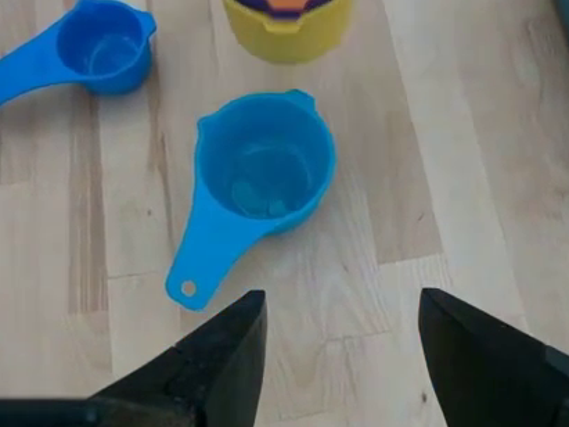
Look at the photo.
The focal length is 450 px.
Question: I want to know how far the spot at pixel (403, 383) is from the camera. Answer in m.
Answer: 0.288 metres

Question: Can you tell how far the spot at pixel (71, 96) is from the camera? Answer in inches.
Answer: 13.7 inches

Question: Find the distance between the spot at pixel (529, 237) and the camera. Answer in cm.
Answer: 31.5 centimetres

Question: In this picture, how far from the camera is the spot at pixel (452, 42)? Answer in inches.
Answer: 14.2 inches

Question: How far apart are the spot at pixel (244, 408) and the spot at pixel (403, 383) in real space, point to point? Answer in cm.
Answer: 23.7 centimetres

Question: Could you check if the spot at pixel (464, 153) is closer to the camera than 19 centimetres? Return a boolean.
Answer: False

